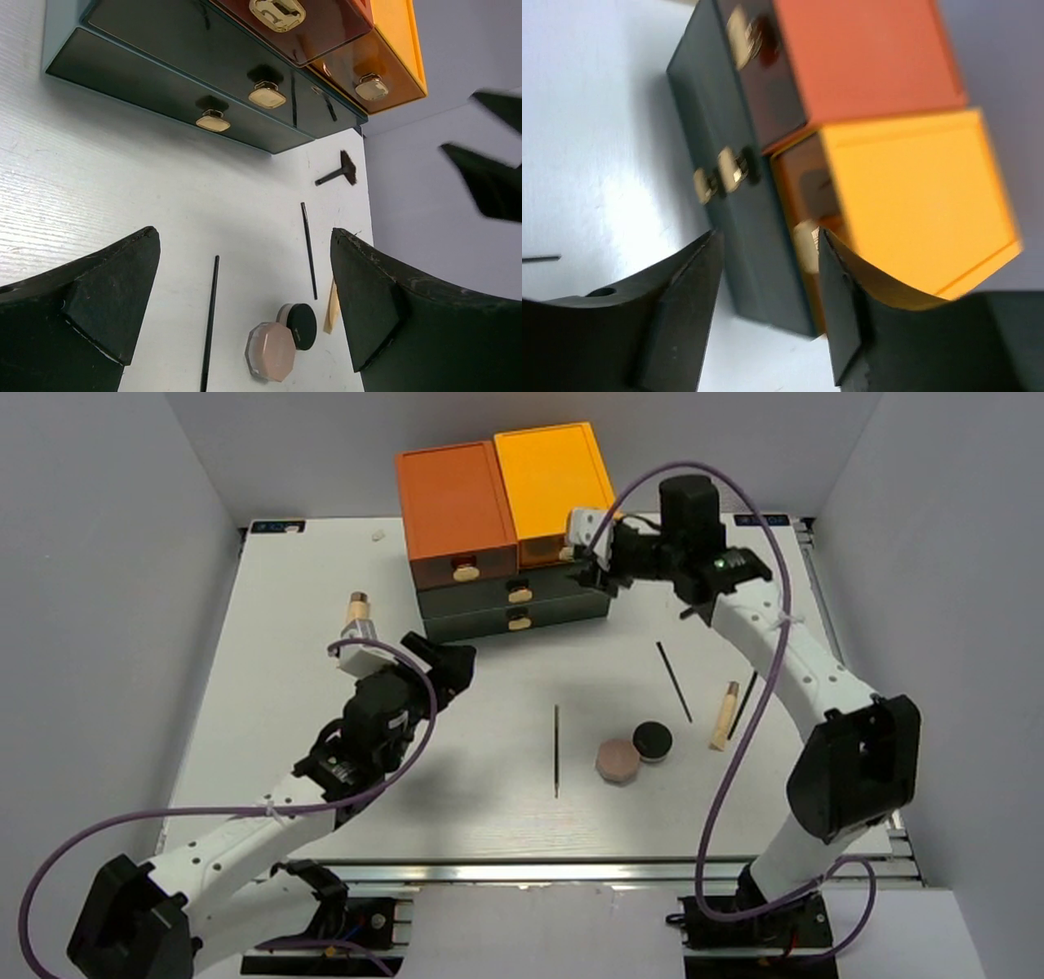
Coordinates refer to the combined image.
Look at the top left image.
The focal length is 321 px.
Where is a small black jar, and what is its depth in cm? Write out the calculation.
Pixel: (300, 325)
Opposite edges: (286, 304), (314, 341)
Size in pixels = √((314 - 286)² + (341 - 304)²) = 46 px
Real size ≈ 6.6 cm
Distance = focal length · real size / size in pixels = 321 · 6.6 / 46 = 46.1 cm
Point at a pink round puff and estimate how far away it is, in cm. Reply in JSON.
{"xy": [271, 362], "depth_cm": 37.7}
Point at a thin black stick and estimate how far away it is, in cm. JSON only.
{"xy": [211, 322], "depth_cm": 35.5}
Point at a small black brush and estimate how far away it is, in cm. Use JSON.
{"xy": [343, 170], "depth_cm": 70.7}
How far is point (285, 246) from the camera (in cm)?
49.3
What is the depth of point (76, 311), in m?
0.081
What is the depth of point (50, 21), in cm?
27.4
